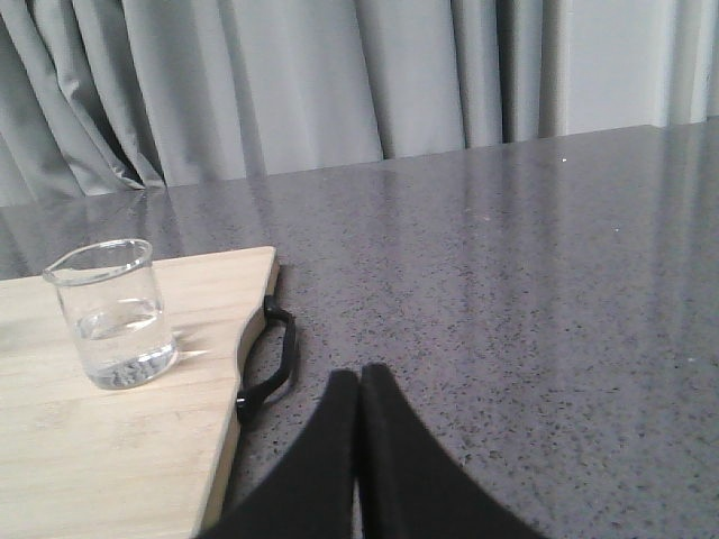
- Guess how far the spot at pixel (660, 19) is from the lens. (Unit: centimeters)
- 67.1cm
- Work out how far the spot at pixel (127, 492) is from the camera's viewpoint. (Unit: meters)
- 0.203m
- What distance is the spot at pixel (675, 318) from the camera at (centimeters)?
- 30.2cm
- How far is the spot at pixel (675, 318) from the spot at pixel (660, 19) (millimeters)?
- 524mm
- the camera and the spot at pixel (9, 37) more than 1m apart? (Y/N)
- N
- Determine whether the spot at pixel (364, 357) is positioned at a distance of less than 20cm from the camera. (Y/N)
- N
